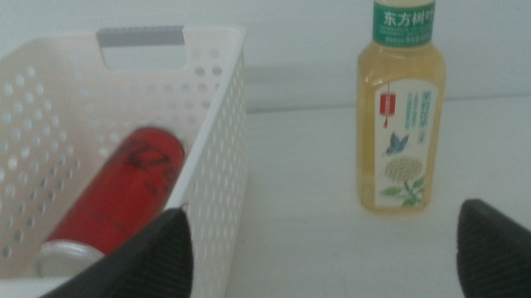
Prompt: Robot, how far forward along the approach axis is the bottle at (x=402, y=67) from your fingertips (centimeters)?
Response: 18.5 cm or so.

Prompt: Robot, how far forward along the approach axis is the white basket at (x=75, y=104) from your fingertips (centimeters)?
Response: 27.6 cm or so.

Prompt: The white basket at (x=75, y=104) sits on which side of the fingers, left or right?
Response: Pretty sure it's left.

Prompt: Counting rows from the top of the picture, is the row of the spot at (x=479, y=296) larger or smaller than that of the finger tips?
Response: The row number is larger for the spot at (x=479, y=296).

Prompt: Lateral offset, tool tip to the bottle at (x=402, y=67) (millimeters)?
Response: 58 mm right.

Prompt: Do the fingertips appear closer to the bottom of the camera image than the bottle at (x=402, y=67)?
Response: Yes.

